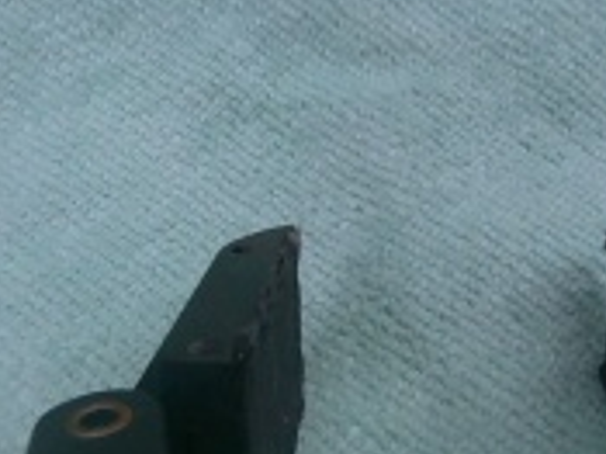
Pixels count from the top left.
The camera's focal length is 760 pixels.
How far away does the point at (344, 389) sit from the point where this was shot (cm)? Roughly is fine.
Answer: 9 cm
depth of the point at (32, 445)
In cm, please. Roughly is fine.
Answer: 6 cm
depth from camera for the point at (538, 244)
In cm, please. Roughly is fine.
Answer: 10 cm
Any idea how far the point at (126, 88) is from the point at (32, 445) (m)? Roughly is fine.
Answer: 0.08 m
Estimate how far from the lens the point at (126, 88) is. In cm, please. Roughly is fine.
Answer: 13 cm
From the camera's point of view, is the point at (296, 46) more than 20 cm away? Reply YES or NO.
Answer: NO
